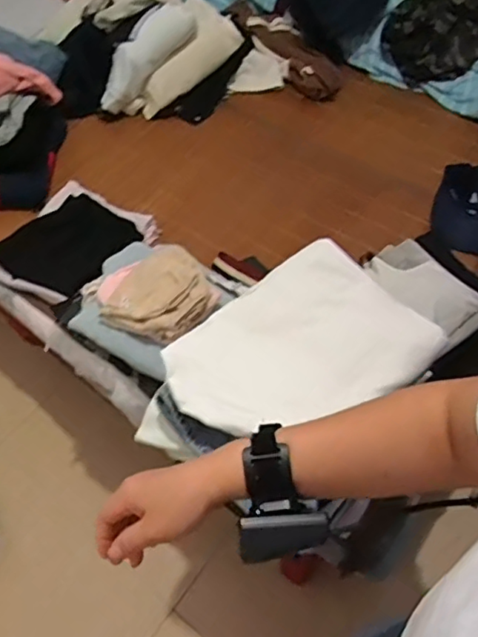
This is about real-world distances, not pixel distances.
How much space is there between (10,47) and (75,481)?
1179mm

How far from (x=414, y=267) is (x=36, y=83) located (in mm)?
1029

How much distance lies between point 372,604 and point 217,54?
1365mm

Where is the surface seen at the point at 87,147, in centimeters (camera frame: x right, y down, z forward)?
(-38.2, -43.1, 144.5)

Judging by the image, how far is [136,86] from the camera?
1522 mm

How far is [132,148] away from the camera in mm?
1454

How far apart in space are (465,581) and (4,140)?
1320mm

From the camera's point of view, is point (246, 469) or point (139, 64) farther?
point (139, 64)

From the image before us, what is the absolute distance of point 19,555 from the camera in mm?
1341

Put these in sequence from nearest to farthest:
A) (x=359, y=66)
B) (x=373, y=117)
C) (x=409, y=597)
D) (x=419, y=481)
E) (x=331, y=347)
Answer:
(x=419, y=481) → (x=331, y=347) → (x=409, y=597) → (x=373, y=117) → (x=359, y=66)

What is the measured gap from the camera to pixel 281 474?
17.13 inches

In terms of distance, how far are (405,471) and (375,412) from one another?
0.151ft

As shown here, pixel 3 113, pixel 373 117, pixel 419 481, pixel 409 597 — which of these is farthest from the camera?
pixel 373 117

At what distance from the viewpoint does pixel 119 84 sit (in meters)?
1.54

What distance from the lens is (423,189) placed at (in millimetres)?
1362

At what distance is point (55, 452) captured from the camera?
1.46m

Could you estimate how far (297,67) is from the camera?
1.57m

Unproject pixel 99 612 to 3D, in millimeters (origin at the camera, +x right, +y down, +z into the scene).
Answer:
(-320, 677, 1320)

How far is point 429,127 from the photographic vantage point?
4.713ft

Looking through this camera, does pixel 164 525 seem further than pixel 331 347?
No

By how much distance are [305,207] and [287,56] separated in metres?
0.56

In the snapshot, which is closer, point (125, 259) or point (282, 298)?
point (282, 298)

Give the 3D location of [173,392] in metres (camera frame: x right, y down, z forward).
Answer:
(-0.080, 0.089, 0.696)
